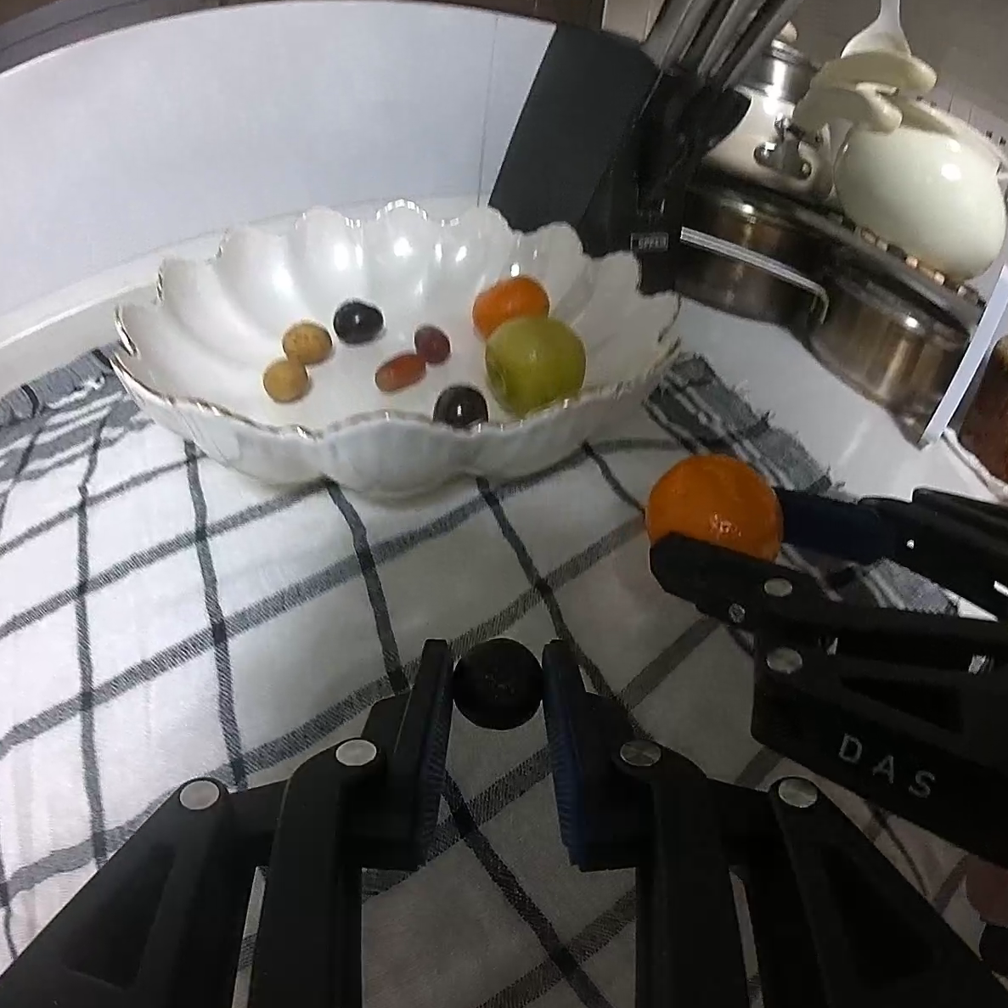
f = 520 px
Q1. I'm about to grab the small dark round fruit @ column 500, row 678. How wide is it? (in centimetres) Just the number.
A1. 2.2

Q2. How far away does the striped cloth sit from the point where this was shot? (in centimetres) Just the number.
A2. 15.8

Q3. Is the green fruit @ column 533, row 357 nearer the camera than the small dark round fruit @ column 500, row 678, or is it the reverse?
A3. small dark round fruit

